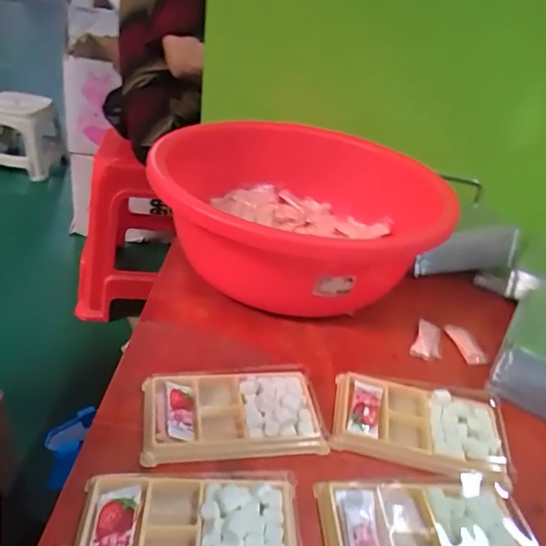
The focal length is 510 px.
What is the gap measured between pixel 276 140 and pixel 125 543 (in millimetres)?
494

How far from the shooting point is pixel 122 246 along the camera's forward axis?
1.816 m

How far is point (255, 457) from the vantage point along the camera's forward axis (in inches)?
15.09

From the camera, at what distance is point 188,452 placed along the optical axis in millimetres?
373

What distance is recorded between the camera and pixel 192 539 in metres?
0.321

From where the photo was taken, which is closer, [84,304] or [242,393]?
[242,393]

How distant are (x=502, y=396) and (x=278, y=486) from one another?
0.229m

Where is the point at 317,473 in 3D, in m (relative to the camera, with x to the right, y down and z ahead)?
(0.033, 0.149, 0.380)

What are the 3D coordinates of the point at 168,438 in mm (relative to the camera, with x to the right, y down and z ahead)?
(-76, 121, 375)

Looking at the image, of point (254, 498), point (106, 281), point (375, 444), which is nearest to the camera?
point (254, 498)

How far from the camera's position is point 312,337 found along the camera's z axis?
509 mm

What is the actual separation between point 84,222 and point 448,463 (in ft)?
5.348

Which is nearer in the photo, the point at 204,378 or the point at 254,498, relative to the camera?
the point at 254,498

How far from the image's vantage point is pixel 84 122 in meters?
1.640

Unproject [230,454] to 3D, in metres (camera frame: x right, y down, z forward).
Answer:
(-0.031, 0.134, 0.380)

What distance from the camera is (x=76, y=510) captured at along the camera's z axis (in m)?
0.336

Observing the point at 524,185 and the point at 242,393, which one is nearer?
the point at 242,393

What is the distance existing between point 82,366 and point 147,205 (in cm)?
94.2

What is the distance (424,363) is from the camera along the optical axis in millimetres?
494

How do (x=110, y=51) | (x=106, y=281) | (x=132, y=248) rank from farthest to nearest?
1. (x=132, y=248)
2. (x=110, y=51)
3. (x=106, y=281)

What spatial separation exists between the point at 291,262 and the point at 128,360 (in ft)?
0.581

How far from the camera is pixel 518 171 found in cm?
62.0

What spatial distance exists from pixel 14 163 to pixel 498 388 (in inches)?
84.63
